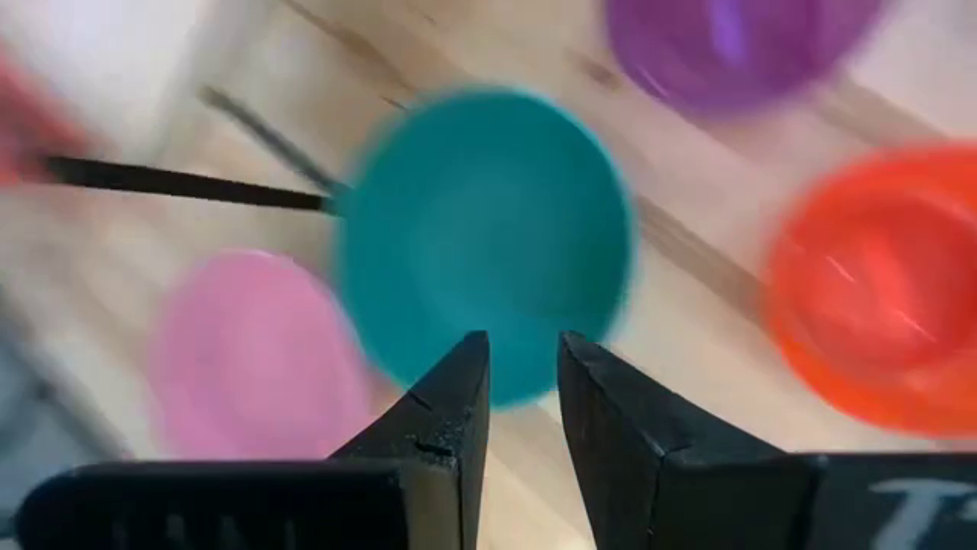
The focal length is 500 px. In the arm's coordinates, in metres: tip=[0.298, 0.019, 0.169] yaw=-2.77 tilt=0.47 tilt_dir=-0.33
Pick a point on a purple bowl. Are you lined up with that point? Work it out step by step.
Purple bowl: at (721, 55)
Spot straight below the gripper: (618, 295)
Gap right in the image ≈ 0.047 m
Gap up in the image ≈ 0.121 m
Image right, in the arm's axes = (cos(yaw), sin(yaw)) = (cos(-2.77), sin(-2.77)) = (-0.932, -0.363)
Image up, in the arm's axes = (-sin(yaw), cos(yaw)) = (0.363, -0.932)
Move = gap right × image right + gap up × image up = 0.047 × (-0.932, -0.363) + 0.121 × (0.363, -0.932) = (0.000, -0.130) m
Goal = tip + move = (0.298, 0.019) + (0.000, -0.130) = (0.298, -0.111) m
Length of the move = √(0.000² + (-0.130)²) = 0.130 m
Lined up (within 0.02 m)? 0.130 ≥ 0.02, so no
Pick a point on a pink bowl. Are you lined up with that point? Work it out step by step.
Pink bowl: at (260, 384)
Spot straight below the gripper: (618, 295)
Gap right in the image ≈ -0.234 m
Gap up in the image ≈ -0.070 m
Image right, in the arm's axes = (cos(yaw), sin(yaw)) = (cos(-2.77), sin(-2.77)) = (-0.932, -0.363)
Image up, in the arm's axes = (-sin(yaw), cos(yaw)) = (0.363, -0.932)
Move = gap right × image right + gap up × image up = -0.234 × (-0.932, -0.363) + (-0.070) × (0.363, -0.932) = (0.193, 0.150) m
Goal = tip + move = (0.298, 0.019) + (0.193, 0.150) = (0.491, 0.169) m
Length of the move = √(0.193² + 0.150²) = 0.244 m
Lined up (within 0.02 m)? 0.244 ≥ 0.02, so no
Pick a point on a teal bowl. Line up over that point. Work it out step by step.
Teal bowl: at (483, 245)
Spot straight below the gripper: (618, 295)
Gap right in the image ≈ -0.077 m
Gap up in the image ≈ 0.027 m
Image right, in the arm's axes = (cos(yaw), sin(yaw)) = (cos(-2.77), sin(-2.77)) = (-0.932, -0.363)
Image up, in the arm's axes = (-sin(yaw), cos(yaw)) = (0.363, -0.932)
Move = gap right × image right + gap up × image up = -0.077 × (-0.932, -0.363) + 0.027 × (0.363, -0.932) = (0.082, 0.003) m
Goal = tip + move = (0.298, 0.019) + (0.082, 0.003) = (0.380, 0.022) m
Length of the move = √(0.082² + 0.003²) = 0.082 m
Lined up before the move (within 0.02 m)? 0.082 ≥ 0.02, so no
